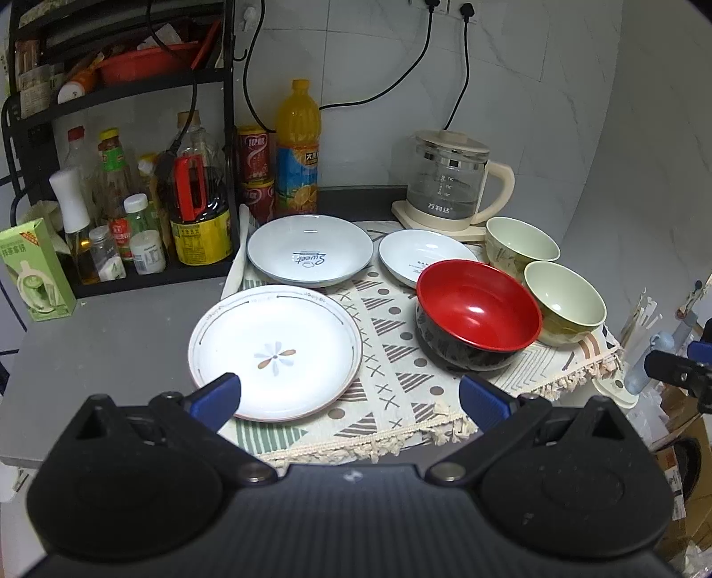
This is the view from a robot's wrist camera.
Using depth, how far is the desk at x=111, y=338 from the spot at pixel x=386, y=158 in inches? Round it. 25 inches
closer one? the flower plate at x=275, y=351 / the spot at pixel x=125, y=126 the flower plate at x=275, y=351
Where along the depth axis is the spot at pixel x=124, y=303, counting from the camera in inches? Round it. 17 inches
Checking: how far is the patterned cloth at x=390, y=356 from the spot at pixel x=394, y=324 in inches? Round it. 2 inches
How long would a straight line from the spot at pixel x=125, y=126 to the flower plate at x=275, y=351 be in inches? Round it. 20 inches
Tell me the distance from the viewpoint to the spot at pixel x=122, y=314. In inches, please. Round it. 16 inches
How far off is the patterned cloth at x=390, y=356 from whoever took this picture in inches? Round it. 16 inches
